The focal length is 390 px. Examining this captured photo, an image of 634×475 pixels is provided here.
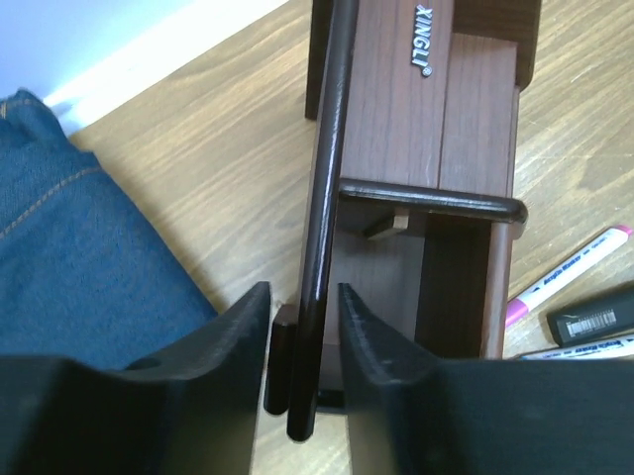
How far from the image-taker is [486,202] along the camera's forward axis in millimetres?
144

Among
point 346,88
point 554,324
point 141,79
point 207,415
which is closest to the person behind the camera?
point 207,415

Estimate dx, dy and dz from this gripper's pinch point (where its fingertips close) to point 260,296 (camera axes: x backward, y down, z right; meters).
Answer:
(0.024, -0.001, -0.013)

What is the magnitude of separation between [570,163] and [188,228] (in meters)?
0.28

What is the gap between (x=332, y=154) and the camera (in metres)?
0.13

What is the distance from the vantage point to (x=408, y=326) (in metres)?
0.24

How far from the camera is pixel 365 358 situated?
0.253 ft

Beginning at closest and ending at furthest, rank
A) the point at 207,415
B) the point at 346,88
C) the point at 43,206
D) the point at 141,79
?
the point at 207,415 → the point at 346,88 → the point at 43,206 → the point at 141,79

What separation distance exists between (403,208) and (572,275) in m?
0.19

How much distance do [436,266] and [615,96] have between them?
21.3 cm

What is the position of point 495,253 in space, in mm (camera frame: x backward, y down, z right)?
(-148, 4, 68)

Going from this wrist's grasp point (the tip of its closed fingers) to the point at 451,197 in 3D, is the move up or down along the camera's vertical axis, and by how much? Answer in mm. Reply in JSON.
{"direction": "up", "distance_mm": 36}

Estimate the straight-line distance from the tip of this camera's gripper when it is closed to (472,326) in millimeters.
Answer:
71

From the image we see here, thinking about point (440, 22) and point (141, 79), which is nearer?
point (440, 22)

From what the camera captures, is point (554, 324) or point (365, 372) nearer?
point (365, 372)

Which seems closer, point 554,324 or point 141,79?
point 554,324

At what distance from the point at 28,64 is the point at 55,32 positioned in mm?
30

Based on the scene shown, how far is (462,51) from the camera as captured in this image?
194 mm

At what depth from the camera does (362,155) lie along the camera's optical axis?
0.15 meters

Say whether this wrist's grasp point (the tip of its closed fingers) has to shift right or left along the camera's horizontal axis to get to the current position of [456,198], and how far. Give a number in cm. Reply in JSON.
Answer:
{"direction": "right", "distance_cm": 5.7}

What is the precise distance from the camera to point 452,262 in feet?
0.61

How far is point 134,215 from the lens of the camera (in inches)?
9.59

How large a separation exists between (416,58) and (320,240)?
84 millimetres

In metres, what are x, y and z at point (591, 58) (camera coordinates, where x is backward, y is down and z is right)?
(-0.287, -0.137, 0.204)

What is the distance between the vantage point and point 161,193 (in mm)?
278

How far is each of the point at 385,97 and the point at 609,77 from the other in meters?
0.24

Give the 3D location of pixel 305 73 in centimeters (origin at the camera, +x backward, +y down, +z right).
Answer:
(-28.4, -12.4, -1.0)
